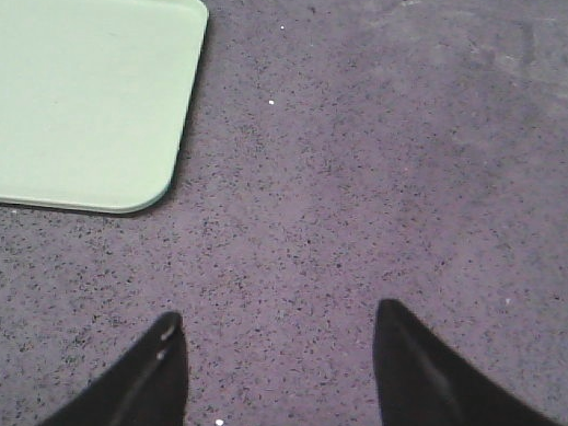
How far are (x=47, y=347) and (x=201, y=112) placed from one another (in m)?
0.22

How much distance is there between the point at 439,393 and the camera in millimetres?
79

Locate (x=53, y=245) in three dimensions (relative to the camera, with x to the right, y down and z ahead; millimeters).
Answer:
(-150, 21, 350)

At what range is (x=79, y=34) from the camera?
1.581ft

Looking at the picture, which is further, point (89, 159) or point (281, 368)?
point (89, 159)

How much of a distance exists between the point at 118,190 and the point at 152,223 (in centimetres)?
3.8

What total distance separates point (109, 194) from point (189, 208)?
5.7cm

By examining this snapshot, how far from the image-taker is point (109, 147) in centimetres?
40.4

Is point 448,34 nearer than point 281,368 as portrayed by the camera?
No

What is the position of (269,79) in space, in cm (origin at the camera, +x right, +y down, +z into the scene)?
(-1.3, -11.9, 47.8)

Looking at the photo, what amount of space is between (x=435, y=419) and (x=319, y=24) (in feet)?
1.67

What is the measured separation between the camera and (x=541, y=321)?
357 mm

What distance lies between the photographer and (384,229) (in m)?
0.39

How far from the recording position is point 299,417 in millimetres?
302

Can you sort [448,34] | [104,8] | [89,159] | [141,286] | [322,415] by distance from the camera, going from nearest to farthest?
[322,415]
[141,286]
[89,159]
[104,8]
[448,34]

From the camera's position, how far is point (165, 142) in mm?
413

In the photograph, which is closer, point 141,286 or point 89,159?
point 141,286

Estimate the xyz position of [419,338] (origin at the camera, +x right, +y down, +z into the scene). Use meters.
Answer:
(0.024, 0.022, 0.096)

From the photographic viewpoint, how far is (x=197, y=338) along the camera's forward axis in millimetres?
323

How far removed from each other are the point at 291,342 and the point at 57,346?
0.445 ft

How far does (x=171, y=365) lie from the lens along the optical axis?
3.76 inches

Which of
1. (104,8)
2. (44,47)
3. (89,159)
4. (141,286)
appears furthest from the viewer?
(104,8)

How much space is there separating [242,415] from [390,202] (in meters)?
0.19
